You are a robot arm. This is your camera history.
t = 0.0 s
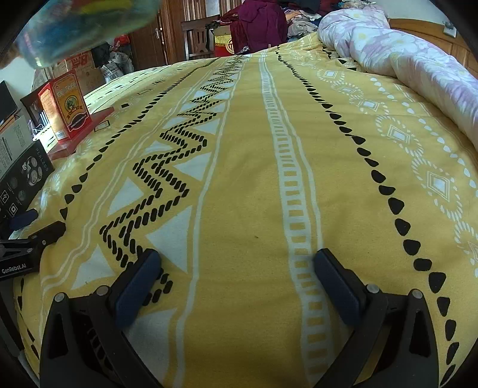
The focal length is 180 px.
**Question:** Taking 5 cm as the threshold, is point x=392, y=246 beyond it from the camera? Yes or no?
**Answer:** yes

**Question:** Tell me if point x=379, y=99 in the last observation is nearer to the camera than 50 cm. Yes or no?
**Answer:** yes

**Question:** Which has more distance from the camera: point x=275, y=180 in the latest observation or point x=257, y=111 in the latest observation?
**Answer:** point x=257, y=111 in the latest observation

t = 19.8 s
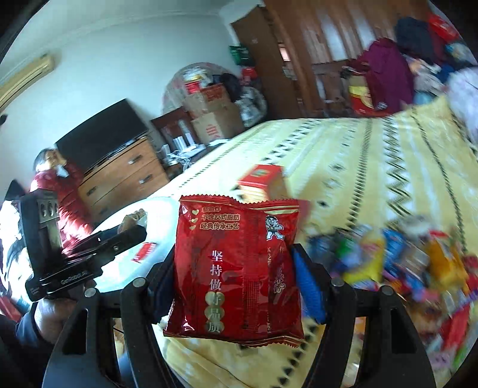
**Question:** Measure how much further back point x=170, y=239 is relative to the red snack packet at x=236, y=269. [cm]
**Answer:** 24.9

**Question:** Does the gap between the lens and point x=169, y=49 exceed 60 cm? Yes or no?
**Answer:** yes

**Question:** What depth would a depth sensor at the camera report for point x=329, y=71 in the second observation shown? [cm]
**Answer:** 135.8

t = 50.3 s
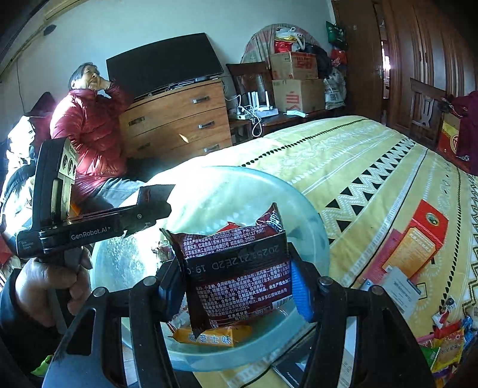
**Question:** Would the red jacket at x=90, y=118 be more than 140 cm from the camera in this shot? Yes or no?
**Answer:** no

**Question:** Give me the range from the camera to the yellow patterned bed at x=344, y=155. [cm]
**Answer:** 59.8

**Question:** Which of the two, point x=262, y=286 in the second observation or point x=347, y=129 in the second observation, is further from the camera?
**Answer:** point x=347, y=129 in the second observation

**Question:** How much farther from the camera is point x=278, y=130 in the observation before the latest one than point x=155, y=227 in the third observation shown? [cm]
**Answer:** 69.3

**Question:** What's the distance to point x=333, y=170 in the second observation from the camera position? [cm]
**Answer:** 55.8

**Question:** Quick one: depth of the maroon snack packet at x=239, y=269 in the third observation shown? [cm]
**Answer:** 9.0

